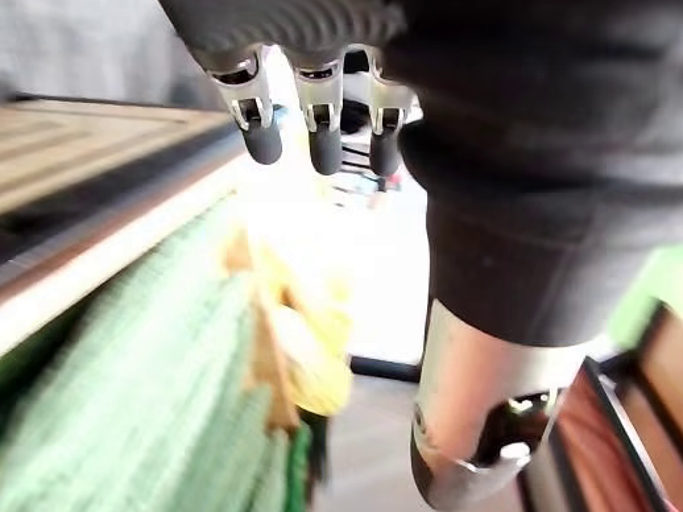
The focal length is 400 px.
Question: Quick check: how far is the spot at 332,111 from the spot at 11,93? Report lengths in inches.
Answer: roughly 30.3 in

Question: I want to know how far the spot at 5,8 is from the camera. Report lengths in inches.
Answer: roughly 25.8 in

Question: Please identify which of the spot at 314,53 and the spot at 520,277 is nearest the camera.
Answer: the spot at 520,277

Question: What is the Euclidean distance between the spot at 520,277 and the spot at 314,53? Report lengths in inches.
Answer: roughly 3.1 in

Question: the spot at 11,93 or the spot at 430,185 nearer to camera
Answer: the spot at 430,185

